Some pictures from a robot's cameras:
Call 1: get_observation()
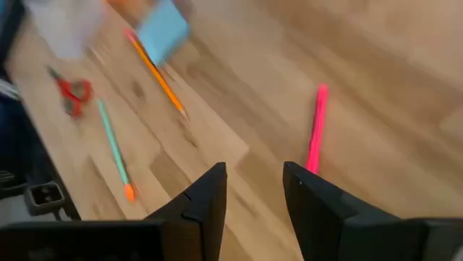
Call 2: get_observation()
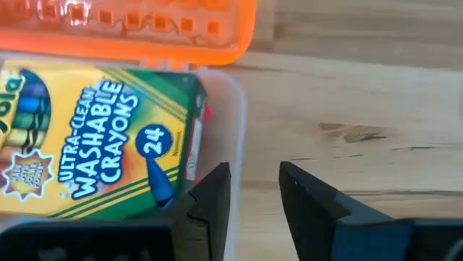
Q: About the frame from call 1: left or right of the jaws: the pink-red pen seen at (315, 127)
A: Right.
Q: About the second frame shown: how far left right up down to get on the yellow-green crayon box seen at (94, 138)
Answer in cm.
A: 7.1 centimeters left, then 1.8 centimeters up.
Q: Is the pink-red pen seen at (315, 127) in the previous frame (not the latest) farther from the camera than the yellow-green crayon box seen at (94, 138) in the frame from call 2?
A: Yes.
